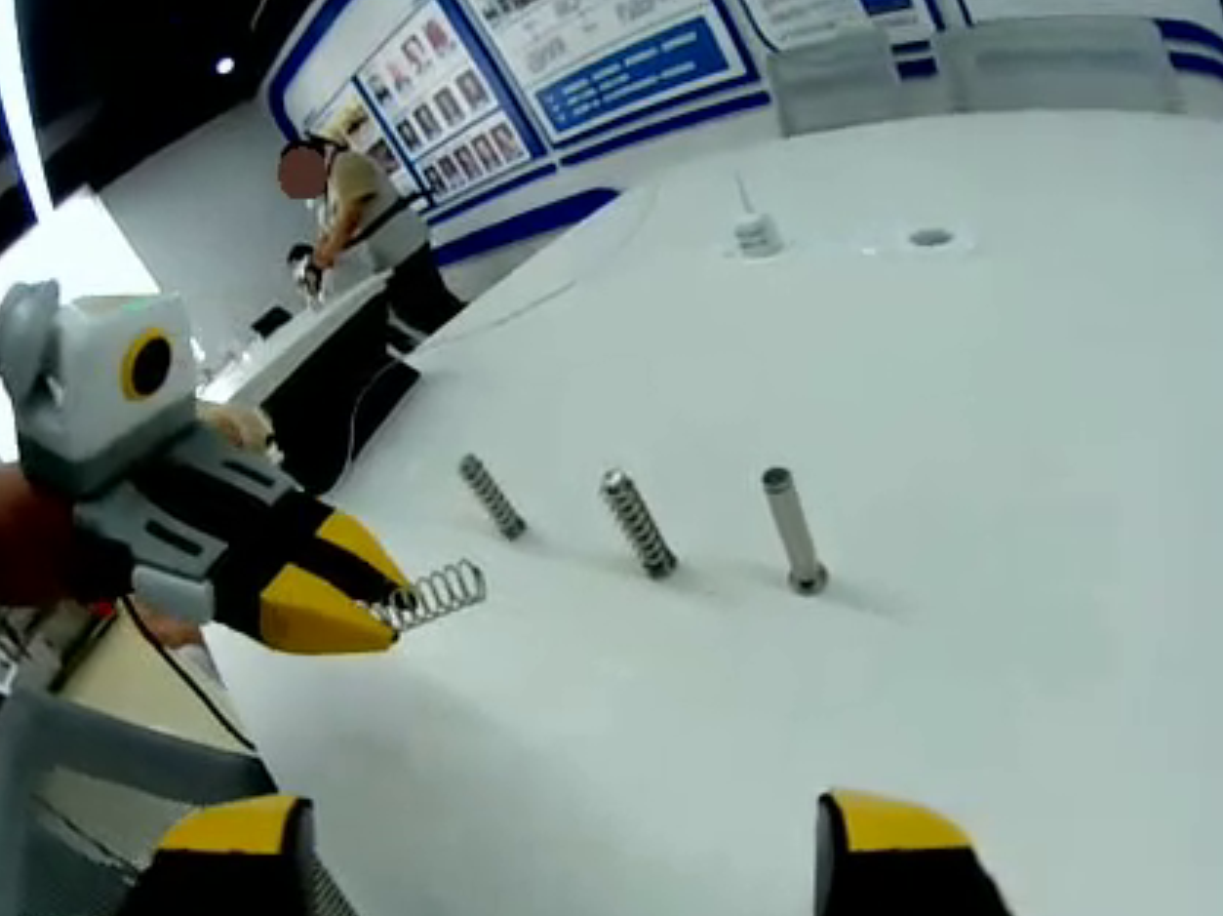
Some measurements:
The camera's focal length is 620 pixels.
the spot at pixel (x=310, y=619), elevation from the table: 11 centimeters
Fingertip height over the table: 9 centimeters
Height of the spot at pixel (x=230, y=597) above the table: 13 centimeters
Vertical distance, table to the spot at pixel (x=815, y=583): 0 centimeters
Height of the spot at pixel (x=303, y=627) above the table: 11 centimeters
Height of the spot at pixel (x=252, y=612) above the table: 12 centimeters
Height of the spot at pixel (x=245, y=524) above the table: 13 centimeters
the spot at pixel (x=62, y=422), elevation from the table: 21 centimeters
